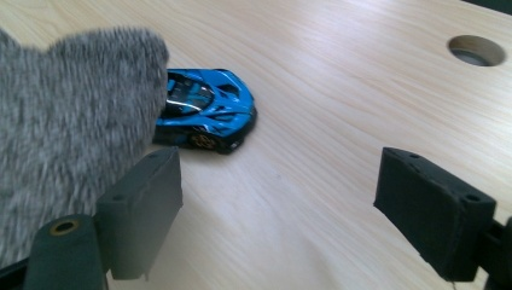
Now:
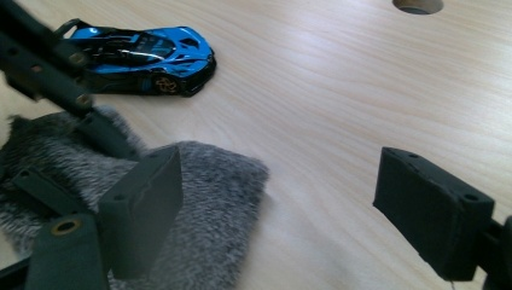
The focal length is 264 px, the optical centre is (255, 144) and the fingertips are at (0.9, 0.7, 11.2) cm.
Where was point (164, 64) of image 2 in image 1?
[203, 118]
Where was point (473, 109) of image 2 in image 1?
out of view
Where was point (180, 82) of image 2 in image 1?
[220, 141]
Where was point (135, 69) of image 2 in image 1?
[170, 122]
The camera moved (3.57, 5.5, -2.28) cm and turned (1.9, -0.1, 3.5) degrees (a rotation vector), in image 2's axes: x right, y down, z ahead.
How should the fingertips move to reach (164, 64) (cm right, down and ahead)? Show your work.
Same point in image 1: (203, 118)
Lens distortion: small
With the camera's turn undone = (203, 118) rotated by (-1.9, 0.1, -3.5) degrees = (202, 130)
Parallax in y = 130 - 64 = 66 px
Pixels from centre = 130 - 144 = -14 px
Depth = (focal length * move down - pixels from centre * move ahead) / parallax = (264 * 5.5 - (-14) * (-2.28)) / 66 = (1452 - 31.92) / 66 = 1420.08 / 66 = 21.5 cm
Right of the camera = (x - centre x) * depth / focal length = (164 - 255) * 21.5 / 264 = -7.4 cm
Down from the camera = (y - centre y) * depth / focal length = (64 - 144) * 21.5 / 264 = -6.5 cm
From the fingertips = (right, down, depth) - fingertips = (-7.4, -6.5, 21.5) - (0.9, 0.7, 11.2) = (-8.3, -7.2, 10.3) cm
If I closed now, would that point be between the fingertips? no
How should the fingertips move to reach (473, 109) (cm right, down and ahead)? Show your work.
Same point in image 1: out of view, so can't triangulate
Estimated depth ~ 19.2 cm
Right of the camera ~ 16.1 cm
Down from the camera ~ -2.6 cm
From the fingertips = (right, down, depth) - fingertips = (16.1, -2.6, 19.2) - (0.9, 0.7, 11.2) = (15.2, -3.3, 8.0) cm
If I closed now, would that point be between the fingertips? no
